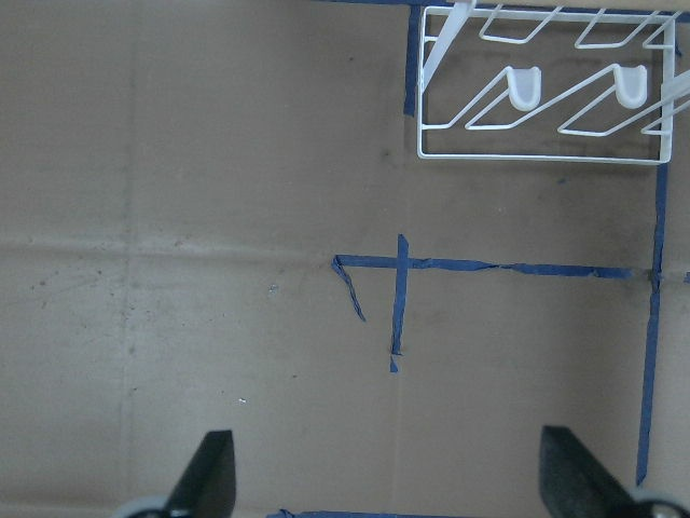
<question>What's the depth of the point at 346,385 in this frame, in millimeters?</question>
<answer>469</answer>
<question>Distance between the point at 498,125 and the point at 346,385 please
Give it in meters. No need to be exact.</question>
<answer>0.28</answer>
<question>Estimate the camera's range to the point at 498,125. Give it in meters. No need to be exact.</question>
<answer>0.46</answer>
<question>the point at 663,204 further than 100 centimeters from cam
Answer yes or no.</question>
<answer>No</answer>
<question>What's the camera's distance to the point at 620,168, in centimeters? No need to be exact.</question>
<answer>47</answer>
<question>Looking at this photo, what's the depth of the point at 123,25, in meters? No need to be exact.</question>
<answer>0.45</answer>
